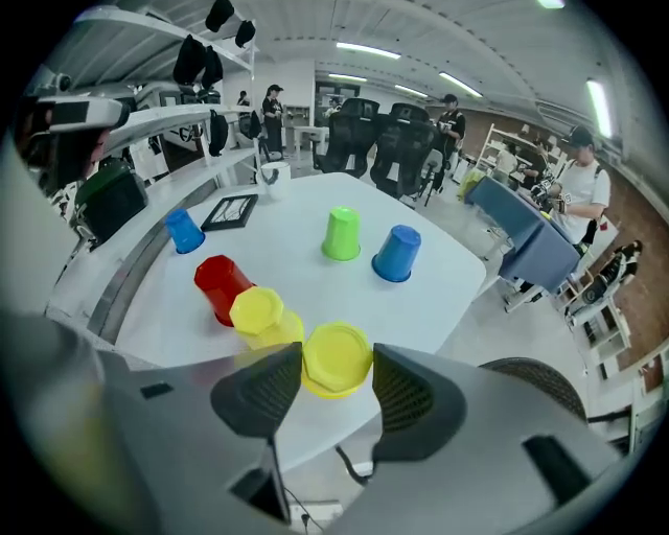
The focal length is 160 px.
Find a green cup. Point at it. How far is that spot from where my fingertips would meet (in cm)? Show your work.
Where the fingertips would meet: pixel (328, 341), depth ≈ 10.7 cm
Green cup: pixel (340, 246), depth ≈ 26.0 cm
Forward = object depth − fingertip depth = 26.0 − 10.7 = 15.3 cm
Right of the fingertips ≈ 1.0 cm
Down from the fingertips ≈ -8.9 cm
Straight-line distance = √(forward² + right² + down²) = √(15.3² + 1.0² + (-8.9)²) = 17.7 cm
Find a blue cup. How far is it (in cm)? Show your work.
Position in the image: (393, 262)
Opposite edges: (387, 279), (404, 226)
Span in the image = √((404 − 387)² + (279 − 226)²) = 56 px
Physical span ≈ 8.8 cm
Distance = focal length × physical span ÷ span in the image = 160 × 8.8 ÷ 56 = 25.1 cm
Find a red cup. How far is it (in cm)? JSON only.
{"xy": [220, 277], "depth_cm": 14.5}
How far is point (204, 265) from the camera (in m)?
0.151
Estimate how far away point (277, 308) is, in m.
0.127
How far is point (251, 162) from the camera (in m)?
1.527
